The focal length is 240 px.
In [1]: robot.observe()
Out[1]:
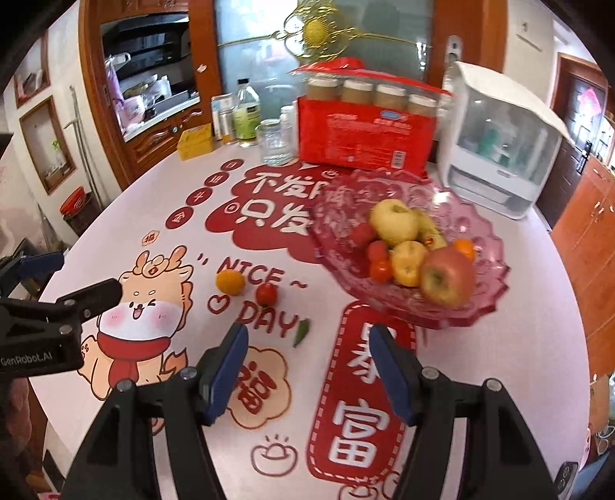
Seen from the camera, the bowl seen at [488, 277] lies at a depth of 23.1 centimetres.
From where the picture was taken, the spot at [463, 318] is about 17.7 centimetres away.
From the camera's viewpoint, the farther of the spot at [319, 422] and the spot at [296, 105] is the spot at [296, 105].
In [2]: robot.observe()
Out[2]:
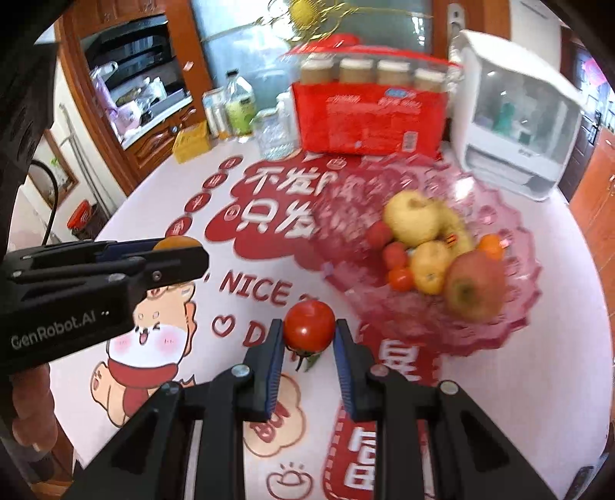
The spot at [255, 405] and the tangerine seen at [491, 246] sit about 26.9 centimetres from each other.
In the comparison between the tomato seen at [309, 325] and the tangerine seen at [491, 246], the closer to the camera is the tomato.
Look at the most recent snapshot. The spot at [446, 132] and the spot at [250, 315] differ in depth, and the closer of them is the spot at [250, 315].
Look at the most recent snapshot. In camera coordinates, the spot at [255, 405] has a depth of 6.5 centimetres.
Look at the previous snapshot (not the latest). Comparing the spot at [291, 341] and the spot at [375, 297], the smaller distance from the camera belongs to the spot at [375, 297].
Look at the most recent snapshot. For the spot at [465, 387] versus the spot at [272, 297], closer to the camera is the spot at [465, 387].
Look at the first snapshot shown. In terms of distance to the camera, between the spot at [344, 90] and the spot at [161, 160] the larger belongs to the spot at [161, 160].
